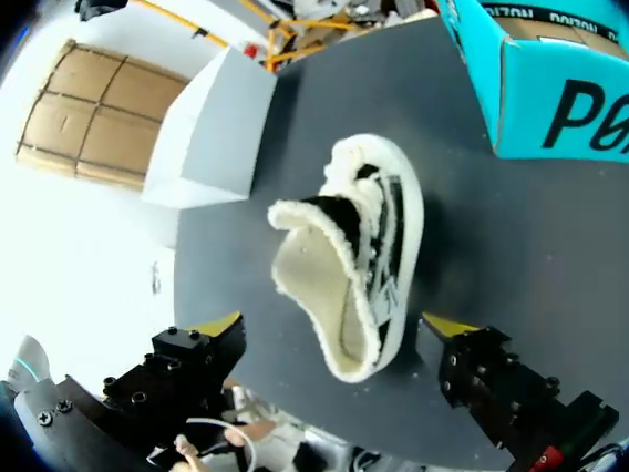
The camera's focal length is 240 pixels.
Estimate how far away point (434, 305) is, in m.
0.217
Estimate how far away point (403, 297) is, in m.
0.211
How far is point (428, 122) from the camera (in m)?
0.242
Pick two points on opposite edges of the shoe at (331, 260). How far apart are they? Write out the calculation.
Real span ≈ 13.6 cm
Edges: (271, 265), (417, 254)
Span in the image = √((417 - 271)² + (265 - 254)²) = 146 px
